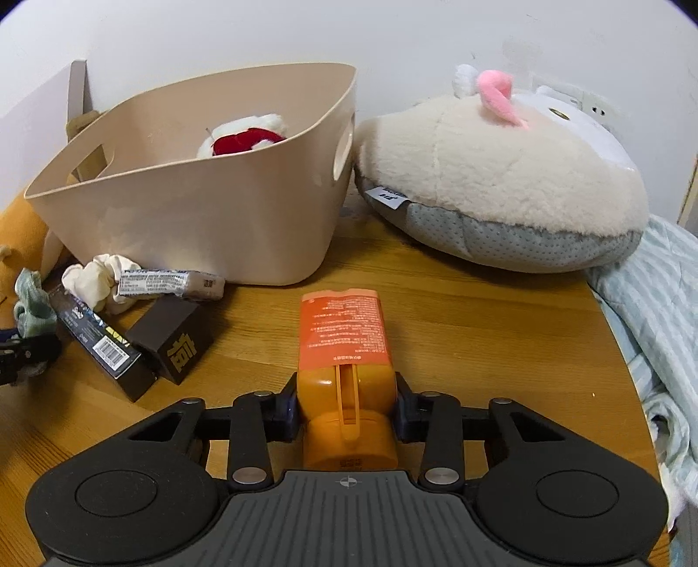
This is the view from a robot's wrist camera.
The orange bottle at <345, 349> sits eleven centimetres from the camera.
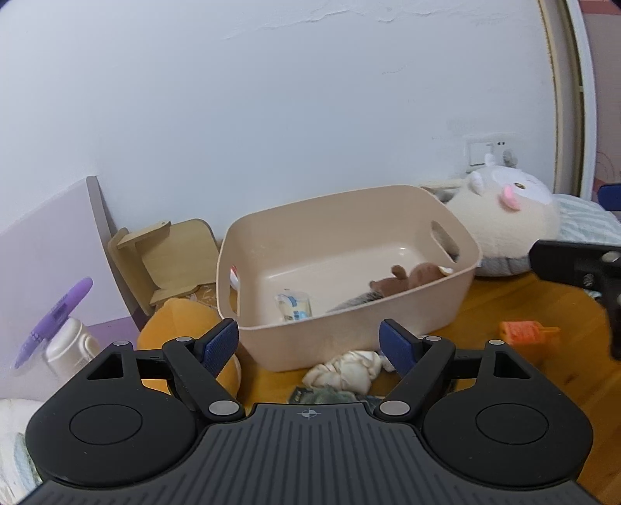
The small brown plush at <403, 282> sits thirty-five centimetres from the camera.
